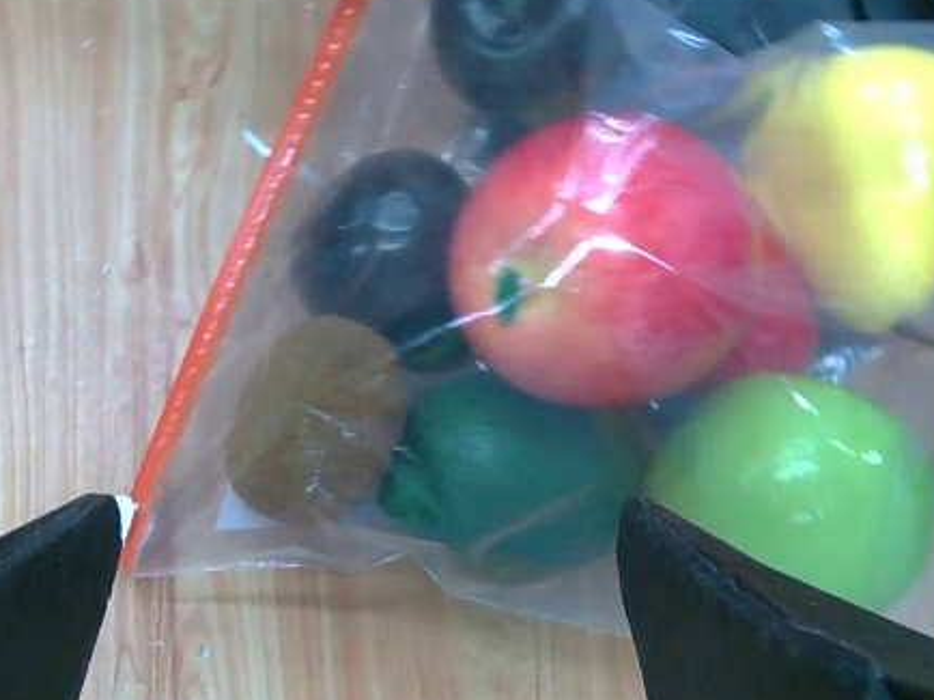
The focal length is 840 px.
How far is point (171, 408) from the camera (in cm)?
26.2
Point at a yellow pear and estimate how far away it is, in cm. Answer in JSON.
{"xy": [868, 147], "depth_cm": 24.4}
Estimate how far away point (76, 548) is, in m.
0.133
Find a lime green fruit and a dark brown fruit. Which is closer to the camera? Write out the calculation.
Lime green fruit: pixel (790, 468), depth ~ 21.6 cm
Dark brown fruit: pixel (313, 436), depth ~ 24.0 cm
Compare the depths: 21.6 < 24.0
Answer: lime green fruit
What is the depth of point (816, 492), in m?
0.214
